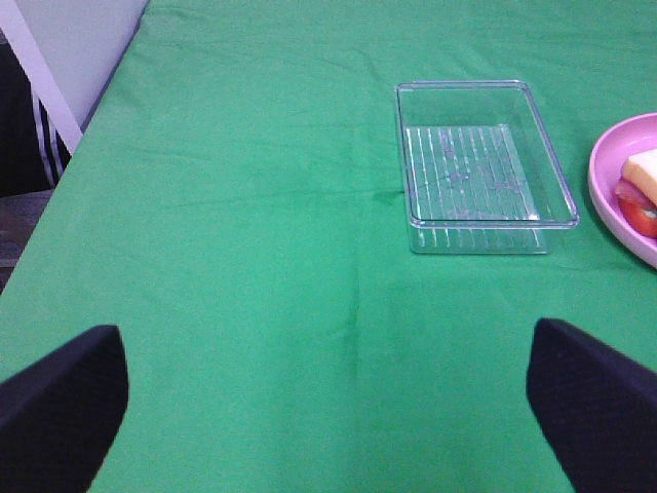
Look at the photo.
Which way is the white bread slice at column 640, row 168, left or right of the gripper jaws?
right
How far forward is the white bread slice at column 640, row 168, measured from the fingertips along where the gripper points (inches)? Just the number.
12.8
